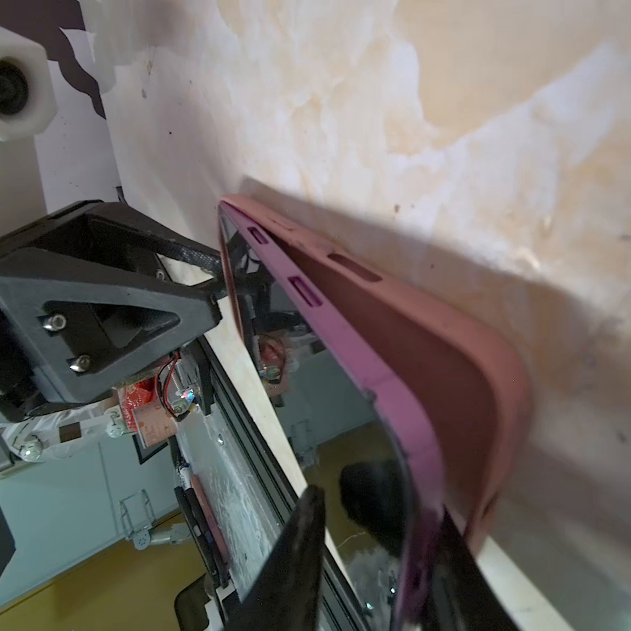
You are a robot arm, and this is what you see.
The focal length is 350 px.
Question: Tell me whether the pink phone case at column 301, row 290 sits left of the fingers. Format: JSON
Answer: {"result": true}

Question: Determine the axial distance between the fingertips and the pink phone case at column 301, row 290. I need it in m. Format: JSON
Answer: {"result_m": 0.019}

